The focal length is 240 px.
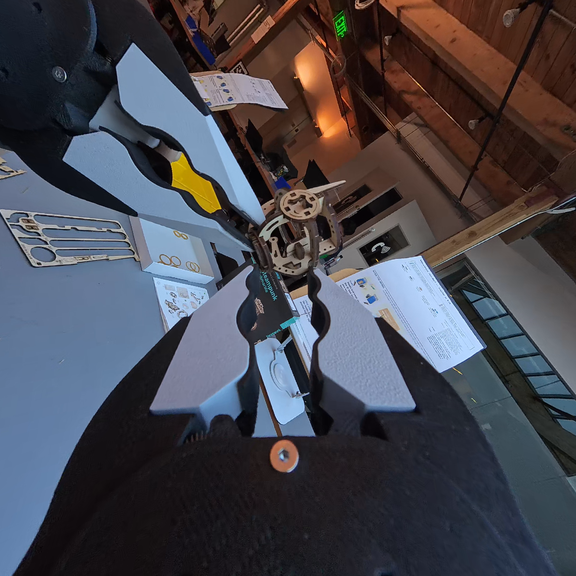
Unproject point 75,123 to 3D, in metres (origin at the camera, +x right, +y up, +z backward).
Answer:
(-0.103, 0.080, -0.117)

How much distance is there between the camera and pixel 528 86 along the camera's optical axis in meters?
2.477

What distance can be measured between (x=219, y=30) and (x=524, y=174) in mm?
5265

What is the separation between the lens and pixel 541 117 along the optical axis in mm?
2394

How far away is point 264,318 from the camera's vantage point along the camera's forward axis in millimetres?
568

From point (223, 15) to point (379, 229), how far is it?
488.3cm

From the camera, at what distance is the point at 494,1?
7.881ft

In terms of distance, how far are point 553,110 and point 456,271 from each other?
2.110 meters

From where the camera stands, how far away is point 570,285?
10.114 feet

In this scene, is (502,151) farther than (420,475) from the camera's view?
Yes

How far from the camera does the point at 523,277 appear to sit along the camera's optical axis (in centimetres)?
329.0

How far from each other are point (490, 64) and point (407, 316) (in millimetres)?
3800

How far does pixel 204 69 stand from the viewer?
3502 millimetres

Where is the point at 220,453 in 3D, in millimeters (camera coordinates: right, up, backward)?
(-14, -35, -51)

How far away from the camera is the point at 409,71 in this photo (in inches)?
166.68

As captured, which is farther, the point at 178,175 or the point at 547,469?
the point at 547,469

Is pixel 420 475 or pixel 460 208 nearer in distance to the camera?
pixel 420 475

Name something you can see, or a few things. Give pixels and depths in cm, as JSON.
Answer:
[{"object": "punched-out wooden parts sheet", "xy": [68, 238], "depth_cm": 37.4}, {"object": "table", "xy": [78, 327], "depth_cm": 32.5}, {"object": "round wooden model", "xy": [296, 233], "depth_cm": 14.0}, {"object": "leaflet", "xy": [181, 301], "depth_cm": 51.1}]
